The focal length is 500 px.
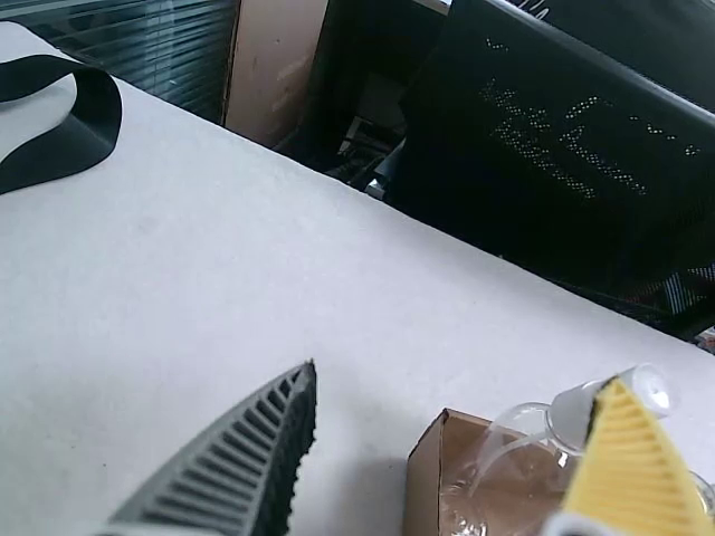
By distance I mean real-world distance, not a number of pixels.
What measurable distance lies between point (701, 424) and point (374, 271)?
29.3 centimetres

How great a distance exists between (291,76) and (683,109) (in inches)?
48.62

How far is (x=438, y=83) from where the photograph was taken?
569 millimetres

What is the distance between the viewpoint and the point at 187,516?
7.7 cm

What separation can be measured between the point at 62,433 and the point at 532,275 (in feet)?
1.346

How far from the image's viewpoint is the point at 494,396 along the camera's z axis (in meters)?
0.363

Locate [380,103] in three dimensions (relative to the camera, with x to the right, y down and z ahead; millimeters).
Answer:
(84, -624, 1889)

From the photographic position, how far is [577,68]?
0.460 m

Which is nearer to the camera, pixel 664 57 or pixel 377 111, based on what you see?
pixel 664 57

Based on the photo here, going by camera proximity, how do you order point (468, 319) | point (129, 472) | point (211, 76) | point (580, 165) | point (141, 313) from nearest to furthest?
point (129, 472) < point (141, 313) < point (468, 319) < point (580, 165) < point (211, 76)

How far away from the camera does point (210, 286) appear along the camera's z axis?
13.95 inches

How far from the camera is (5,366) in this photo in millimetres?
266

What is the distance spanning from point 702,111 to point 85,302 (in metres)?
0.512

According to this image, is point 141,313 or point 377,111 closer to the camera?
point 141,313

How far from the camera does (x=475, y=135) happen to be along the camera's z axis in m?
0.584

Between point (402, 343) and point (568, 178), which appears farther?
point (568, 178)

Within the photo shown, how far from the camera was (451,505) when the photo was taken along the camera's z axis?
10.45 inches

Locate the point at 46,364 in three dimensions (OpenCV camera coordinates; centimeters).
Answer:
(-16.9, 5.1, 27.5)

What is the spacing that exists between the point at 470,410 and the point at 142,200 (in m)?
0.293

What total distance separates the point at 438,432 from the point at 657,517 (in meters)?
0.181

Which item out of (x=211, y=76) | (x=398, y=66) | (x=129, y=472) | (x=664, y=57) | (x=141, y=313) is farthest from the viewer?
(x=398, y=66)

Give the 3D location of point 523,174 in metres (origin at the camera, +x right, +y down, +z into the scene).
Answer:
(0.192, -0.111, 0.588)

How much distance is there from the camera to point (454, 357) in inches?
14.93
